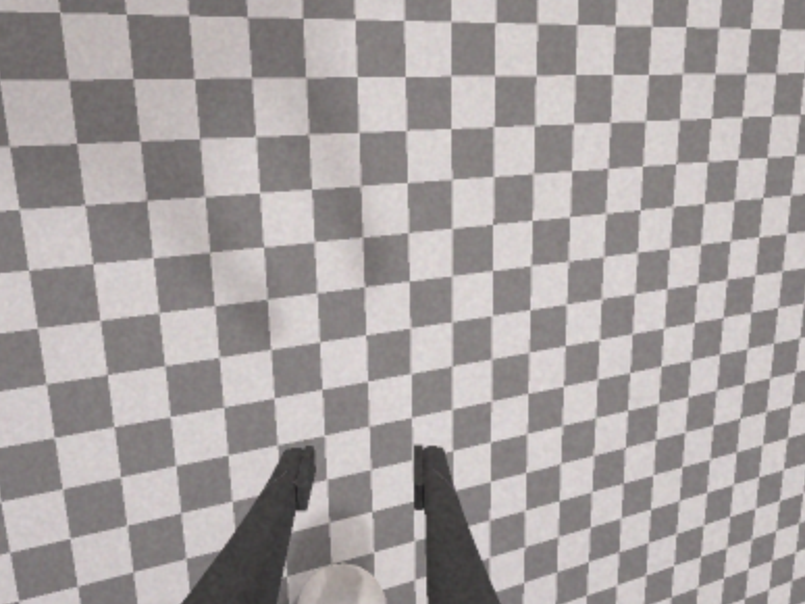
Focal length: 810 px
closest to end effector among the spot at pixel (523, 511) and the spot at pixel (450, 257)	the spot at pixel (450, 257)
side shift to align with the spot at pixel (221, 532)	left 3.2cm
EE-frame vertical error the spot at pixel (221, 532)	down 2.6cm
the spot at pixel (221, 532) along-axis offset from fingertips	1.5cm
